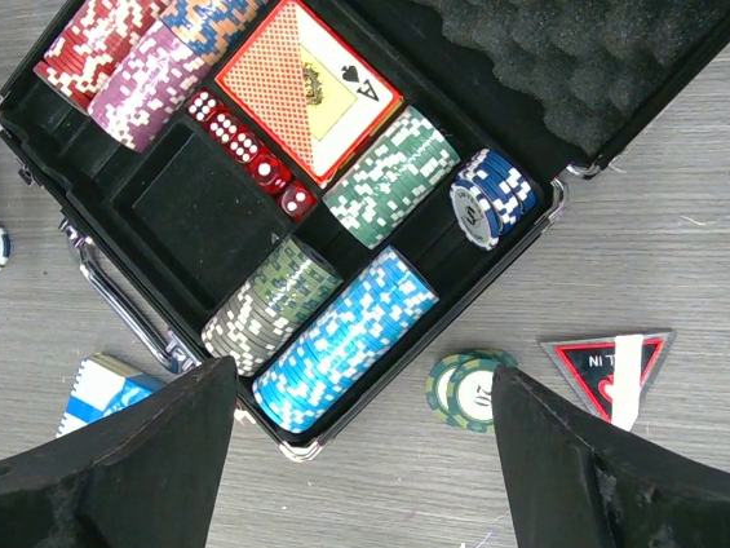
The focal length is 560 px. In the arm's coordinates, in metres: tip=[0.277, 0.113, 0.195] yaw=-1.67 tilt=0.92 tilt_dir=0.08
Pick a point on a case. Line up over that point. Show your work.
Case: at (540, 78)
Spot straight below the gripper: (432, 347)
Error right in the picture ≈ 0.054 m
Error up in the picture ≈ 0.126 m
Picture right, in the arm's axes = (cos(yaw), sin(yaw)) = (cos(-1.67), sin(-1.67)) = (-0.099, -0.995)
Picture up, in the arm's axes = (-sin(yaw), cos(yaw)) = (0.995, -0.099)
Move = error right × picture right + error up × picture up = 0.054 × (-0.099, -0.995) + 0.126 × (0.995, -0.099) = (0.120, -0.066) m
New position = tip + move = (0.277, 0.113) + (0.120, -0.066) = (0.397, 0.047) m
Length of the move = √(0.120² + (-0.066)²) = 0.137 m
Lined up before the move (within 0.02 m)? 0.137 ≥ 0.02, so no
